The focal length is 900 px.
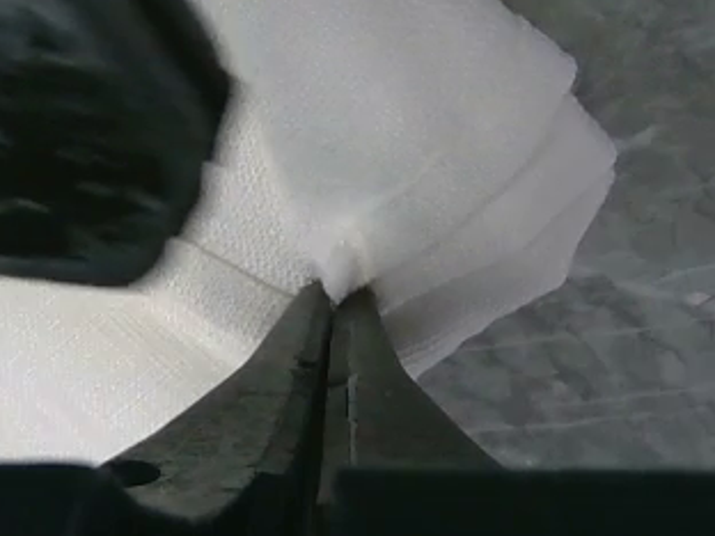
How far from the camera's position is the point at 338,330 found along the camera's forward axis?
0.403 feet

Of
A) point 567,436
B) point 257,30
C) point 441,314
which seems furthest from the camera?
point 567,436

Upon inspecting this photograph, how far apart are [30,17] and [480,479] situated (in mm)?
29

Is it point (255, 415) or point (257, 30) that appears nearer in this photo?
point (255, 415)

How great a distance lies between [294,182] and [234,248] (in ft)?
0.054

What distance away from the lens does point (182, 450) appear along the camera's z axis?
83 millimetres

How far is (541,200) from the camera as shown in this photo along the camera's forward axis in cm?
13.2

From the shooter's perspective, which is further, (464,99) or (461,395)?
(461,395)

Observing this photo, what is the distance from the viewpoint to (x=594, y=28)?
0.409 feet

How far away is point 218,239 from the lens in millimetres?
142

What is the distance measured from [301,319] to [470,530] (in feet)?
0.312

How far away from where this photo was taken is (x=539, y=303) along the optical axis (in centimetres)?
15.1

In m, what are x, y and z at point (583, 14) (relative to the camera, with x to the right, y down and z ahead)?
(0.032, -0.036, 0.124)

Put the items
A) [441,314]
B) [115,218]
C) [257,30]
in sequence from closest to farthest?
[115,218] < [257,30] < [441,314]

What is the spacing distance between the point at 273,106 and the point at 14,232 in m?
0.079

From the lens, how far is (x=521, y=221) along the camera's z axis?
5.22 inches

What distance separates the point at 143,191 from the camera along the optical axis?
0.166ft

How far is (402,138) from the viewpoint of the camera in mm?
127

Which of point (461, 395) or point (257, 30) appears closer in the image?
point (257, 30)

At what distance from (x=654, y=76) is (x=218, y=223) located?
6.8 cm

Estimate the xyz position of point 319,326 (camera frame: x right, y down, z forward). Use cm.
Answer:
(-0.5, 0.8, 12.4)

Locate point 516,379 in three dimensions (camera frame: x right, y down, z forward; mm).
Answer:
(28, 19, 161)
